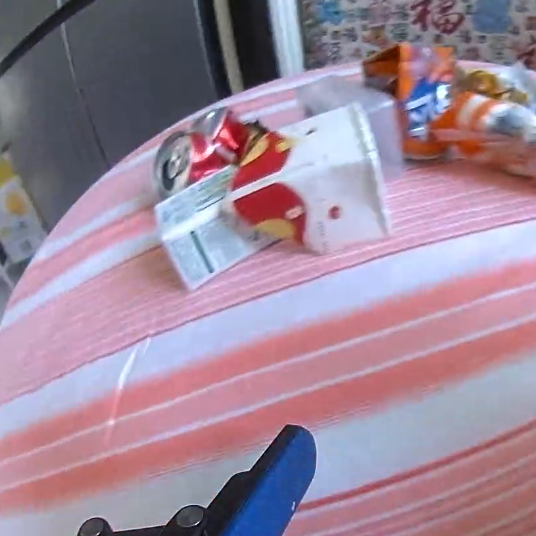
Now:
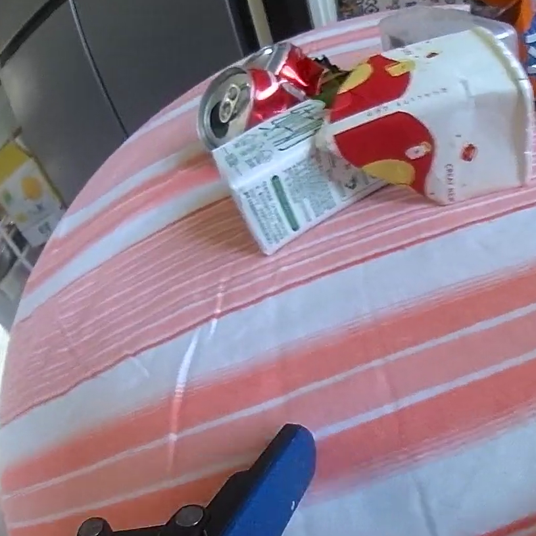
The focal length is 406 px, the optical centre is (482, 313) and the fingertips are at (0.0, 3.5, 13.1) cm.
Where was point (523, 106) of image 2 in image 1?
[373, 174]
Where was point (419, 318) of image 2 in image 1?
[286, 342]
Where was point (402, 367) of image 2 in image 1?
[271, 376]
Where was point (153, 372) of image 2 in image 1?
[103, 375]
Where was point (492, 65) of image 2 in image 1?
[351, 140]
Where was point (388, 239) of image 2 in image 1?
[276, 282]
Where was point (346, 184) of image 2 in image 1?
[250, 237]
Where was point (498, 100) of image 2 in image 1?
[354, 169]
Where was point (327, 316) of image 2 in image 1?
[229, 337]
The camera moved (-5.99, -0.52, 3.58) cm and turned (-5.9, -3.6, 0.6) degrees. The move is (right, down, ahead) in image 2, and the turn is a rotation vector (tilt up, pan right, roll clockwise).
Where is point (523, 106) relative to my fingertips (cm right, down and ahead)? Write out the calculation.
Match in image 1: (373, 174)
Lens distortion: too large to triangulate
Depth by eye ≈ 15.0 cm
Right of the camera ≈ 1.7 cm
Down from the camera ≈ -8.4 cm
From the fingertips = (right, down, depth) − fingertips = (1.7, -8.4, 15.0) − (0.0, 3.5, 13.1) = (1.7, -11.9, 1.9) cm
Would the fingertips close on that exact spot? no
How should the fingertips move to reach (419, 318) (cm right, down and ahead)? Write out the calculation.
Match in image 1: (286, 342)
Lens distortion: too large to triangulate
Depth by eye ≈ 14.6 cm
Right of the camera = (x − centre x) × depth / focal length = (419 − 482) × 14.6 / 406 = -2.3 cm
Down from the camera = (y − centre y) × depth / focal length = (318 − 313) × 14.6 / 406 = 0.2 cm
From the fingertips = (right, down, depth) − fingertips = (-2.3, 0.2, 14.6) − (0.0, 3.5, 13.1) = (-2.3, -3.3, 1.5) cm
Would the fingertips close on that exact spot? no
